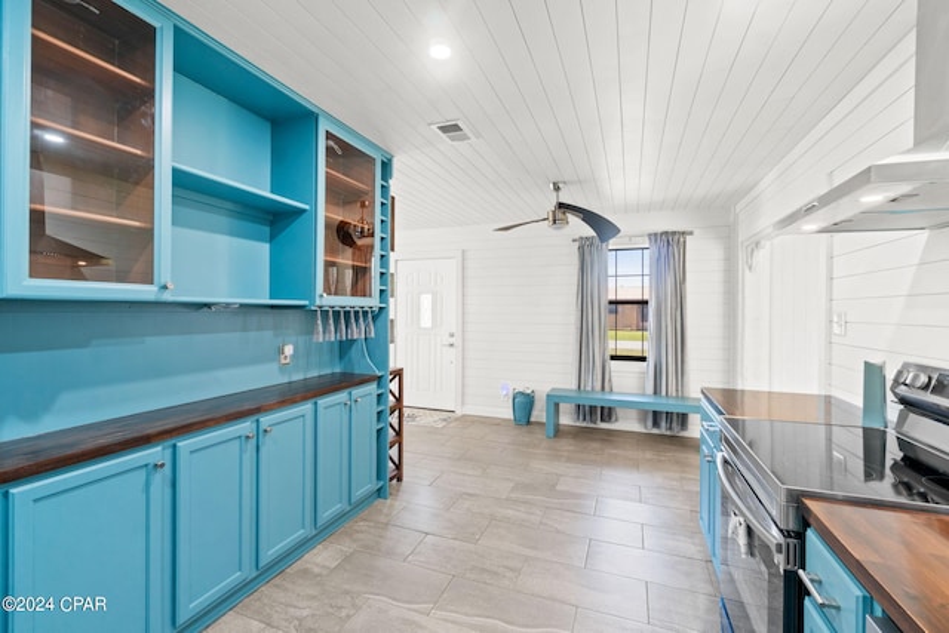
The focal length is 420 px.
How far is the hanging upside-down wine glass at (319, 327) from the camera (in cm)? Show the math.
Edges: (319, 308), (319, 342)
Real size: about 22.0 cm
Apparent size = 342 - 308 = 34 px
Distance from the camera = focal length * real size / apparent size = 420 * 22.0 / 34 = 271.8 cm
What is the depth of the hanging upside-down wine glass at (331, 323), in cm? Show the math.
Edges: (329, 309), (331, 341)
Real size: about 21.4 cm
Apparent size = sqrt((331 - 329)^2 + (341 - 309)^2) = 32 px
Distance from the camera = focal length * real size / apparent size = 420 * 21.4 / 32 = 280.9 cm
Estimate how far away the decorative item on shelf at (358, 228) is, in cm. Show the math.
Edges: (361, 199), (360, 248)
Real size: about 34.6 cm
Apparent size = sqrt((361 - 360)^2 + (248 - 199)^2) = 49 px
Distance from the camera = focal length * real size / apparent size = 420 * 34.6 / 49 = 296.6 cm
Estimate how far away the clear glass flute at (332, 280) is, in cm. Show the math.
Edges: (332, 265), (331, 295)
Real size: about 19.3 cm
Apparent size = sqrt((332 - 331)^2 + (295 - 265)^2) = 30 px
Distance from the camera = focal length * real size / apparent size = 420 * 19.3 / 30 = 270.2 cm
